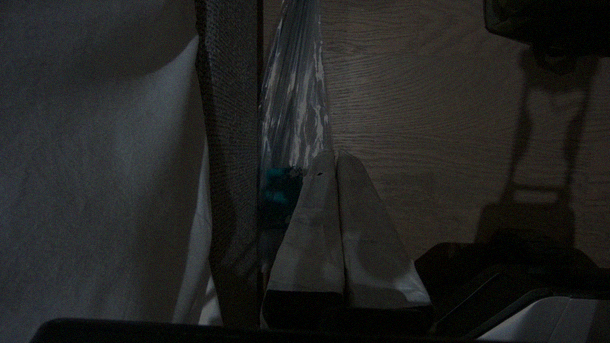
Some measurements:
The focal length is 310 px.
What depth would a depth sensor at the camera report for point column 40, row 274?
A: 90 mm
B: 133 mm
A
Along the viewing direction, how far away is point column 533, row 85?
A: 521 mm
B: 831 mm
A
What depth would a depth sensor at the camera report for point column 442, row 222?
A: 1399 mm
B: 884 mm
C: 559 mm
C
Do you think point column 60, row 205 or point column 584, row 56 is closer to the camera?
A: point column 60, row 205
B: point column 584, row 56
A
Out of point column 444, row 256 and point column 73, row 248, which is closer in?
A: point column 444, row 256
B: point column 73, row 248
B
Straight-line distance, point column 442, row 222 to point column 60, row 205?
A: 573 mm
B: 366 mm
A
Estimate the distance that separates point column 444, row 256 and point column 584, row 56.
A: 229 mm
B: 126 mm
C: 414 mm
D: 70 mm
C
